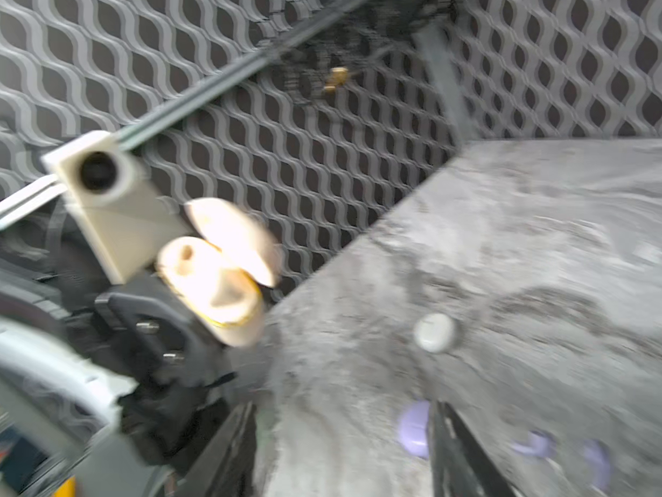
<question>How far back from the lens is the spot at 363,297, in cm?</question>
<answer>It's 60.2 centimeters away.</answer>
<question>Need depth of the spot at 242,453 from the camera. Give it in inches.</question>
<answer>It's 3.2 inches away.</answer>
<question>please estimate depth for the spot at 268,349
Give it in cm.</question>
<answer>About 63.3 centimeters.</answer>
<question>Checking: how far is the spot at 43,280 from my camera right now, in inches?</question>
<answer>About 14.8 inches.</answer>
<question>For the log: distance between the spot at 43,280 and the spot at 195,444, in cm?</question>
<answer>They're about 22.7 centimeters apart.</answer>
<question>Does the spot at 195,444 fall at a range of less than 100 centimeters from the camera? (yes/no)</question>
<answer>yes</answer>
